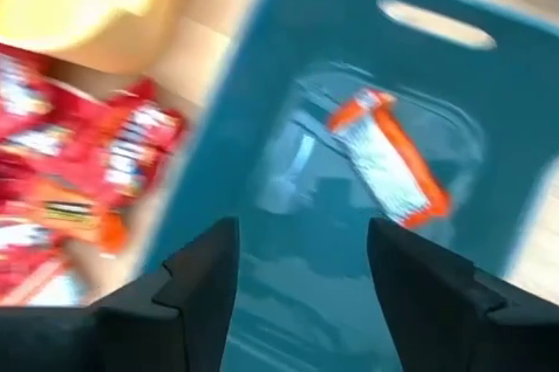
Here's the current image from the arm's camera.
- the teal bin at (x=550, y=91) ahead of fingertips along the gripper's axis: 6.2 centimeters
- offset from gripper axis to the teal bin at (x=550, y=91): 10.6 centimeters to the right / 2.9 centimeters up
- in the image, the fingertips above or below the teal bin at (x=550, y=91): below
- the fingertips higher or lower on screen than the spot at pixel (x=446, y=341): higher
